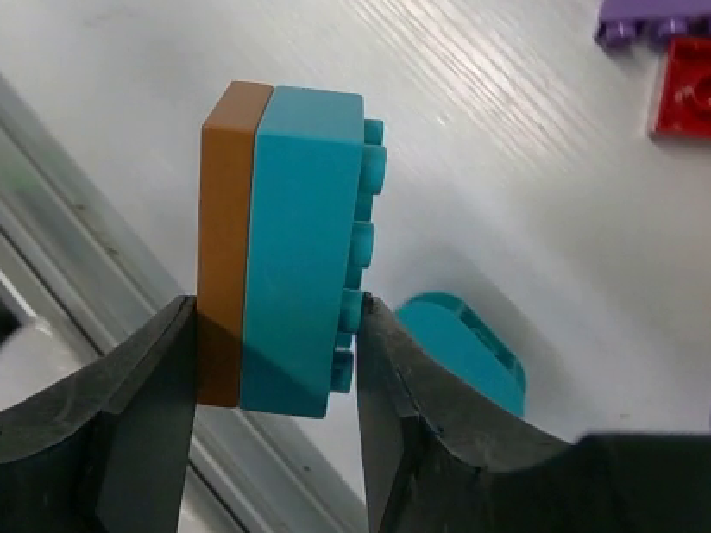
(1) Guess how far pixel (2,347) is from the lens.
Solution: 14 in
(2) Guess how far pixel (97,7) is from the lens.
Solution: 12 in
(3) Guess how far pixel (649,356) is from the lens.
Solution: 11 in
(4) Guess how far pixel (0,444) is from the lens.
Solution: 3 in
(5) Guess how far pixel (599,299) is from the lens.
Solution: 11 in
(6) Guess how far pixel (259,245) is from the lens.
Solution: 5 in
